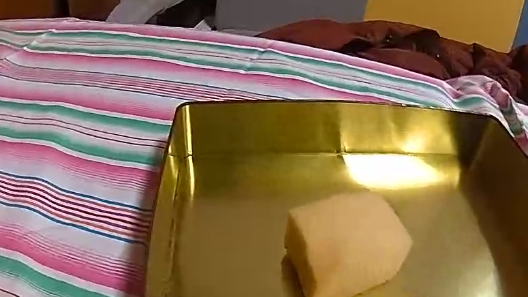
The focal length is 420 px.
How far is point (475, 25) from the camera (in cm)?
88.1
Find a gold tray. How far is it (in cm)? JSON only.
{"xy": [501, 260], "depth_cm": 28.6}
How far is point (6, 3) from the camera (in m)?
0.790
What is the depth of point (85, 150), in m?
0.334
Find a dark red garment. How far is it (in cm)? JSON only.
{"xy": [527, 75], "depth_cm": 72.8}
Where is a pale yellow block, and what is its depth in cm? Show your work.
Pixel: (345, 244)
Endpoints: (329, 197), (366, 289)
Size in the image = √((366 − 329)² + (289 − 197)²) = 99 px
Actual size ≈ 6.1 cm
Distance = focal length × actual size / size in the image = 420 × 6.1 / 99 = 25.9 cm
